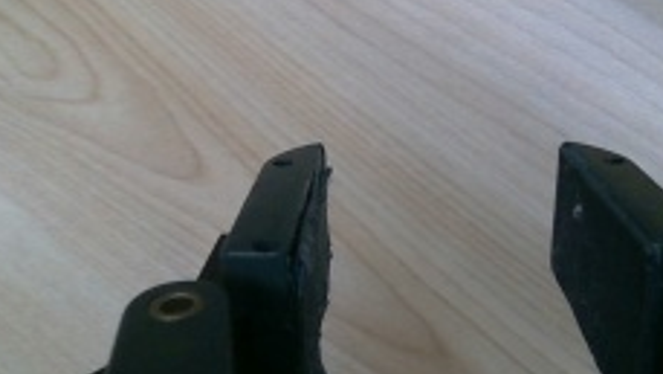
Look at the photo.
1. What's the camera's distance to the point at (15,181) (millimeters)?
I'd estimate 178 mm.
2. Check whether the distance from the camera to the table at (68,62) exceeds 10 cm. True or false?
True.
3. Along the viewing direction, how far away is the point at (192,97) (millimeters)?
Looks like 176 mm.
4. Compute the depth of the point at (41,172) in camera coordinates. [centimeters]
The depth is 17.8 cm.
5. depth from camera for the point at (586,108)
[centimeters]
I'd say 16.5 cm.
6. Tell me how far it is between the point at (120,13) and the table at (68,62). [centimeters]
Somewhere around 2.0 cm.
